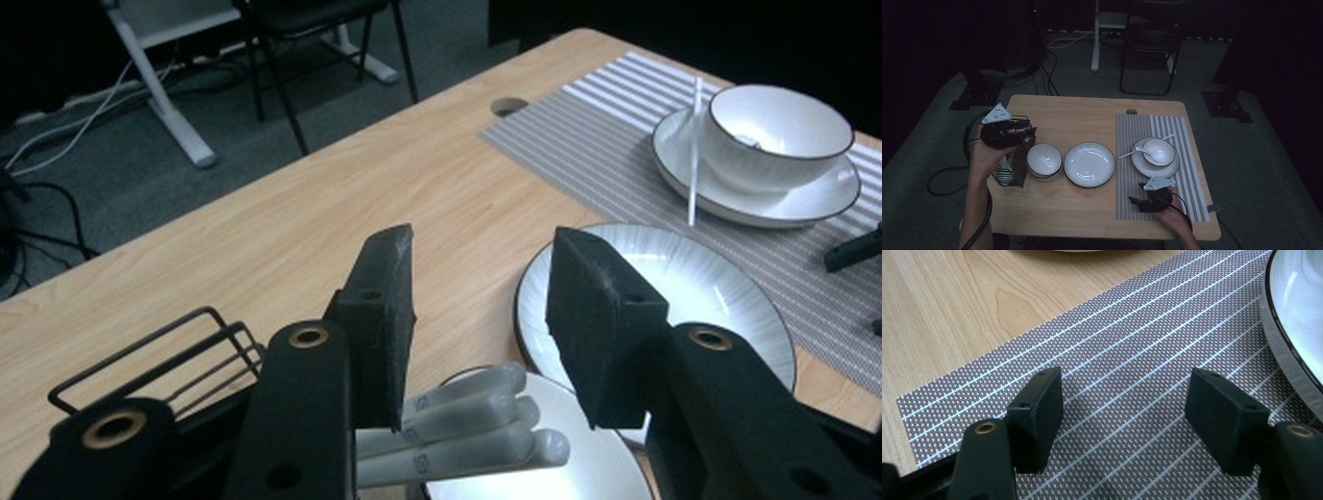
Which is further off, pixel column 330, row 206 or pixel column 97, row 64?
Pixel column 97, row 64 is further away.
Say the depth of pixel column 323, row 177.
About 47.5 cm.
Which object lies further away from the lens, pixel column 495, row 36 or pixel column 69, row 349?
Pixel column 495, row 36 is deeper.
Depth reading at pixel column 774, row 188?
The depth is 39.4 cm.
